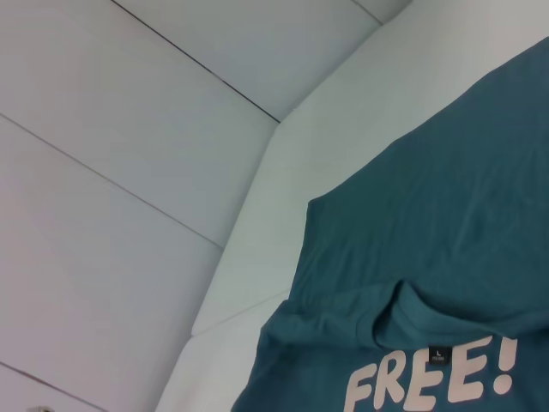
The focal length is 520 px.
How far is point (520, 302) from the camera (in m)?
0.362
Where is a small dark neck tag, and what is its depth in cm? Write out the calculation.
Position in the image: (437, 354)
Edges: (429, 355), (451, 355)
Size in the image = 451 - 429 = 22 px
Physical size ≈ 1.7 cm
Depth = focal length * physical size / size in the image = 520 * 1.7 / 22 = 40.2 cm
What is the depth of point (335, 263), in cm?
63.1
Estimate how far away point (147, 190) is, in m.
1.081
